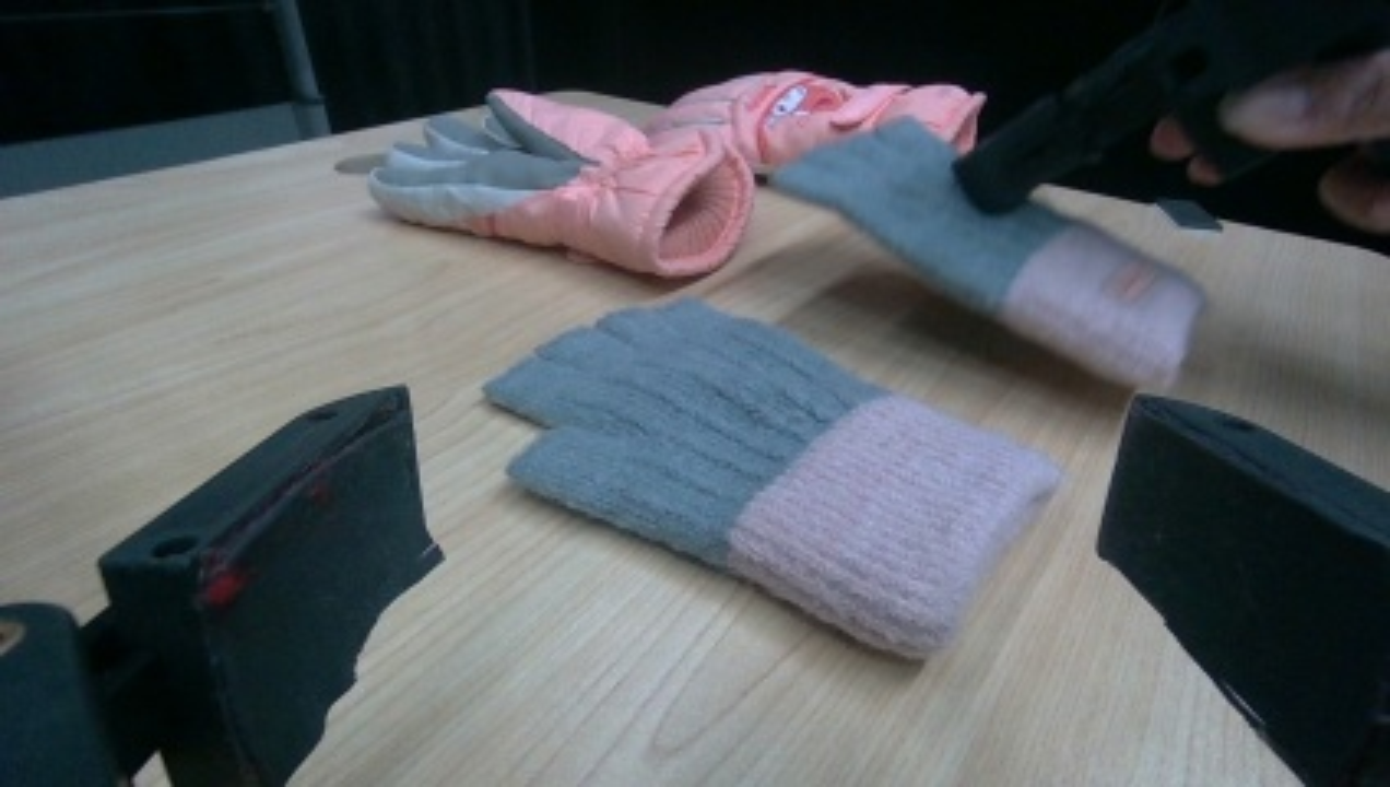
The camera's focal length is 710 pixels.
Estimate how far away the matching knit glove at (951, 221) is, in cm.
24.7
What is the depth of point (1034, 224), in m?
0.25
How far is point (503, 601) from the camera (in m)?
0.16
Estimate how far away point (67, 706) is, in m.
0.05
